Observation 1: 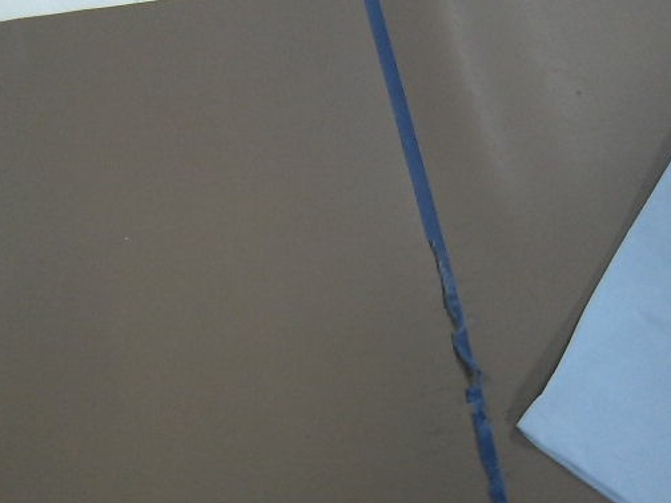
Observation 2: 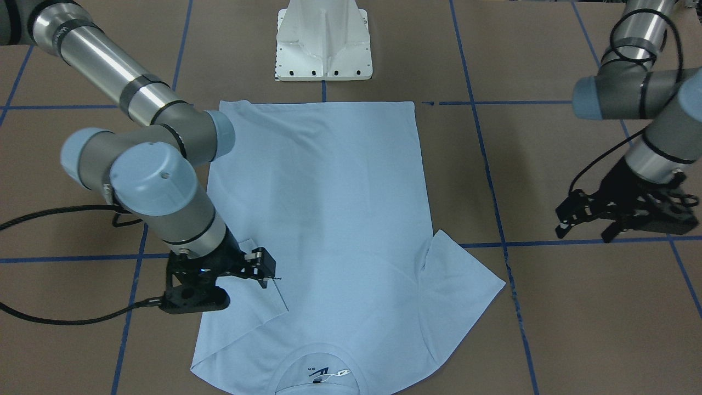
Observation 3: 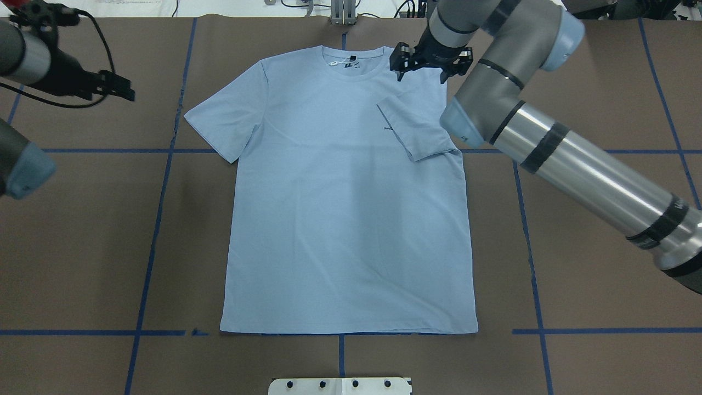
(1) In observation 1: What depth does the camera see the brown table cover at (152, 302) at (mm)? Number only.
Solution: 352
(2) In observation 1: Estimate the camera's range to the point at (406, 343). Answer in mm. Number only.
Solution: 358
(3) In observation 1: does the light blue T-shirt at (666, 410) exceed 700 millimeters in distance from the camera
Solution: no
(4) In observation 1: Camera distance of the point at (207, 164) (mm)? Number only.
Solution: 383
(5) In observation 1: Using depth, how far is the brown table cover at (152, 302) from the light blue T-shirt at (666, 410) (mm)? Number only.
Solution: 302
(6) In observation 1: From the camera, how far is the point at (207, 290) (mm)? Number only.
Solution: 357
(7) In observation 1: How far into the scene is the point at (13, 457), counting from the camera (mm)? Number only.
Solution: 318
